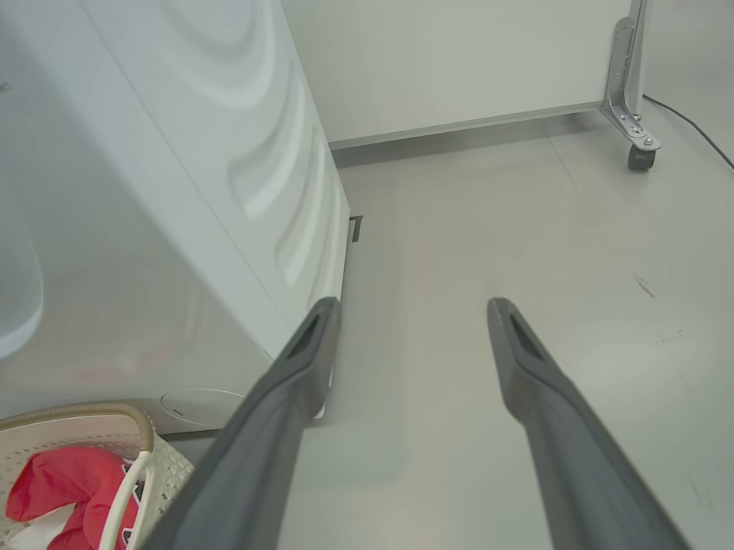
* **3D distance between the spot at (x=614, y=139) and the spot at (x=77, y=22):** 0.913 m
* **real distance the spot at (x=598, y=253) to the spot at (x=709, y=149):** 0.398 m
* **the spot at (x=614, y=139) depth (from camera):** 0.789 m
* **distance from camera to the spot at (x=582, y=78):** 0.742 m
